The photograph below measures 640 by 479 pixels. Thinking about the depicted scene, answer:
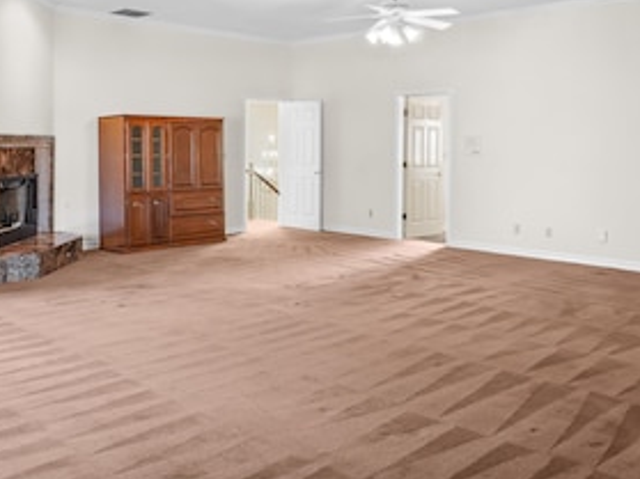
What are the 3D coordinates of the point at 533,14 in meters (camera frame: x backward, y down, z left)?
(-7.64, -2.66, -2.51)

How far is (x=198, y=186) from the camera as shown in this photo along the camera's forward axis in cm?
884

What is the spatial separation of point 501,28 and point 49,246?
18.8ft

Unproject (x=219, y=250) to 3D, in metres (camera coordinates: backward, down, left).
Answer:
(-8.48, 0.10, 1.26)

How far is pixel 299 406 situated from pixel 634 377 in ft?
6.44

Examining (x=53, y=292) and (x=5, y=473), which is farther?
(x=53, y=292)

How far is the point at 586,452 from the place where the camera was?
308cm

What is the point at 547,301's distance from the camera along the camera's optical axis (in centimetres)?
584

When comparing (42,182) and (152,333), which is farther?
(42,182)

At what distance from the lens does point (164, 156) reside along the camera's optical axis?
8400 millimetres

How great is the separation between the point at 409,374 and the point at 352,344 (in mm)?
653

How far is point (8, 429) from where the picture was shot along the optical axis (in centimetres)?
326

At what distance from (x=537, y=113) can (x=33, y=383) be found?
6123 millimetres

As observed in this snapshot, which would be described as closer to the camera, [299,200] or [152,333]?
[152,333]

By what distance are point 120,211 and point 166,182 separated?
691 mm

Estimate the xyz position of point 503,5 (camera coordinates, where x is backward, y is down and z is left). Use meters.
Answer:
(-7.57, -2.74, -2.14)

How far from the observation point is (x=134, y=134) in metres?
8.10

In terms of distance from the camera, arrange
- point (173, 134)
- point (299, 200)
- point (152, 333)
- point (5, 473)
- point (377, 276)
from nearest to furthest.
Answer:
point (5, 473) < point (152, 333) < point (377, 276) < point (173, 134) < point (299, 200)

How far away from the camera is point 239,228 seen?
10043 mm

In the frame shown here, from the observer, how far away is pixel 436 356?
4.35m

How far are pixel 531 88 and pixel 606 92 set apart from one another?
0.88 metres

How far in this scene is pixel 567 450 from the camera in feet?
10.1

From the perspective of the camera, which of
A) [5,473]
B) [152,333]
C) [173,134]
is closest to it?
[5,473]
